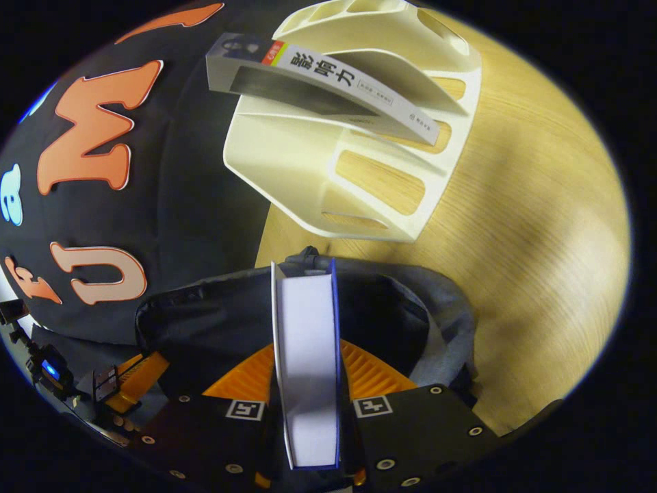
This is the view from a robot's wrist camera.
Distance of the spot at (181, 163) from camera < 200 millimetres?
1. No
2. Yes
1

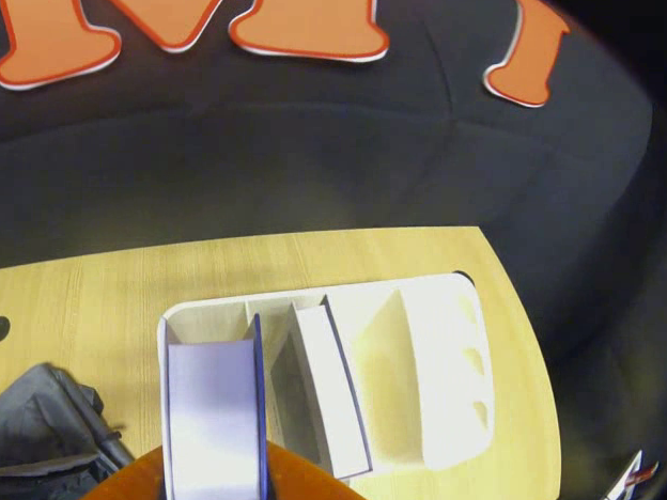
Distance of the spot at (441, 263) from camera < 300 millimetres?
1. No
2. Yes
1

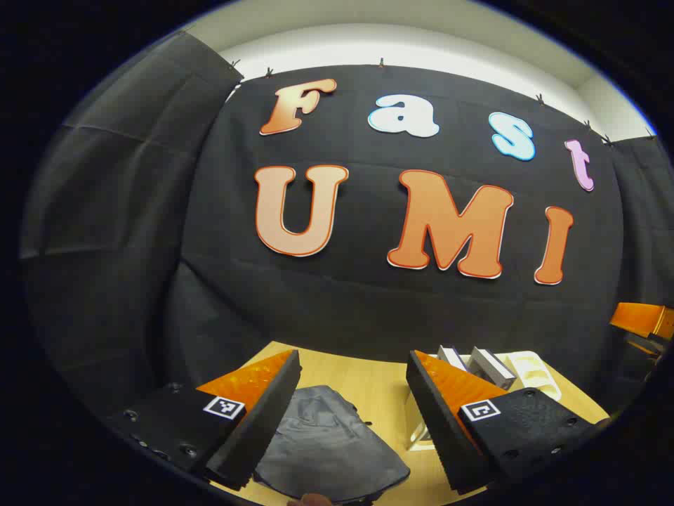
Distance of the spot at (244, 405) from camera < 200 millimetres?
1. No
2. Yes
2

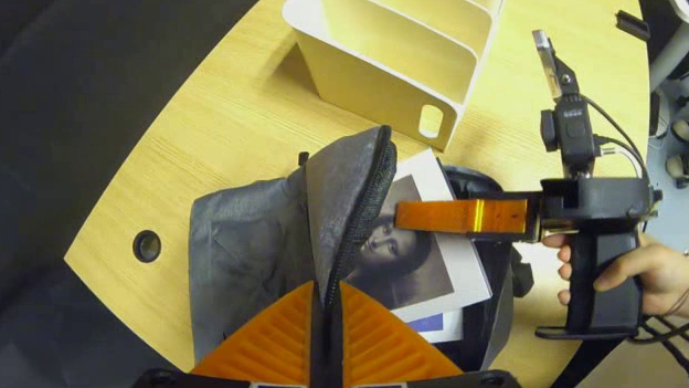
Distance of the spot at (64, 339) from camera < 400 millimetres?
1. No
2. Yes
1

